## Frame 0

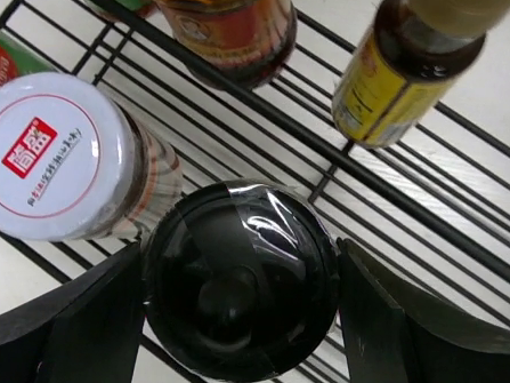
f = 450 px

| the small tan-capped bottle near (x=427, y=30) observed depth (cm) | 12.7 |
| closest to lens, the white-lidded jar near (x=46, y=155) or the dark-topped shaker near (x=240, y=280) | dark-topped shaker |
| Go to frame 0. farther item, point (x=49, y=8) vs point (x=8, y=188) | point (x=49, y=8) |
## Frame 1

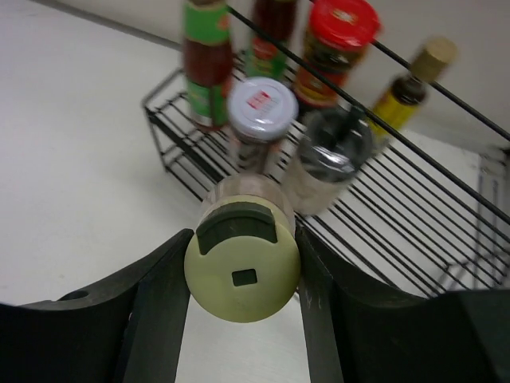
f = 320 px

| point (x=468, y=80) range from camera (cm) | 50.4 |
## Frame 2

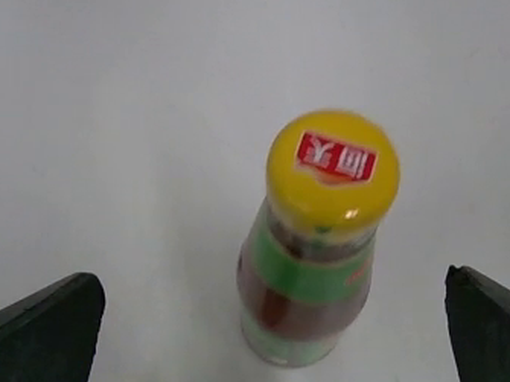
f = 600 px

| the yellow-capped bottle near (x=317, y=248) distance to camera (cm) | 15.9 |
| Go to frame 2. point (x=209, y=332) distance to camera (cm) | 31.4 |
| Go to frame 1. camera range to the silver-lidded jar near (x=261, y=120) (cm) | 28.0 |
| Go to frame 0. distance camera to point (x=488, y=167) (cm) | 38.3 |
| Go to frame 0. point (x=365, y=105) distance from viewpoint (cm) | 18.9 |
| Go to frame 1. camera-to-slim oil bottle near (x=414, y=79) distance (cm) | 27.4 |
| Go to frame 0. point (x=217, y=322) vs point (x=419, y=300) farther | point (x=217, y=322) |
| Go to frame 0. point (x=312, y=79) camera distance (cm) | 39.9 |
